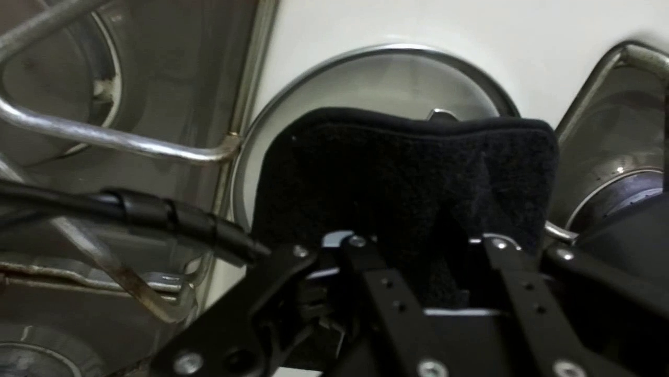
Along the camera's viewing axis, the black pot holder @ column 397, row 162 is 14.9 cm out.
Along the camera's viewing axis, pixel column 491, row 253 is 12.5 cm out.
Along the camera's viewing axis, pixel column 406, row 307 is 8.8 cm out.
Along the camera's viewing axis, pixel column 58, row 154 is 18.3 cm out.
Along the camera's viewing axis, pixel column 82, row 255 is 22.3 cm out.
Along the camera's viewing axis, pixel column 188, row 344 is 8.3 cm out.
